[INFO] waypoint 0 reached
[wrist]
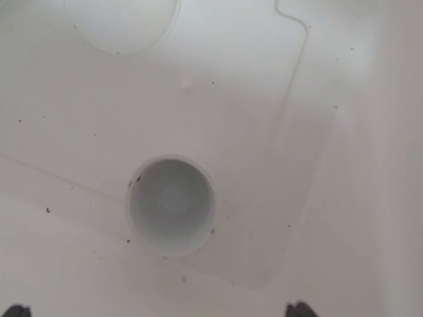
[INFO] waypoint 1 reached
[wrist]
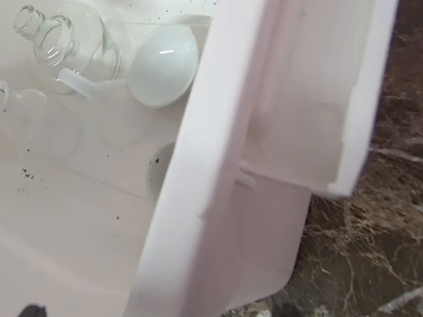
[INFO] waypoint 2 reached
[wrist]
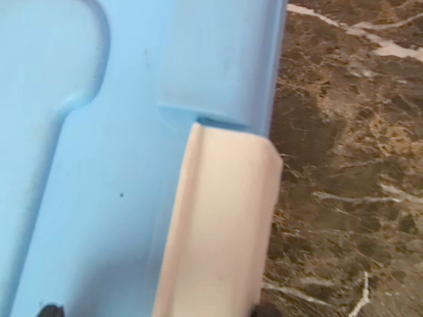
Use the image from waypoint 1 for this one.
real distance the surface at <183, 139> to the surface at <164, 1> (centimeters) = 27
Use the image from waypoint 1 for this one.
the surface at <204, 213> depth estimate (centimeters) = 9
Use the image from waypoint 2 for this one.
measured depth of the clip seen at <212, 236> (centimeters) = 9
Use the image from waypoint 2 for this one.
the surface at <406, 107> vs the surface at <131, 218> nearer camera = surface at <131, 218>
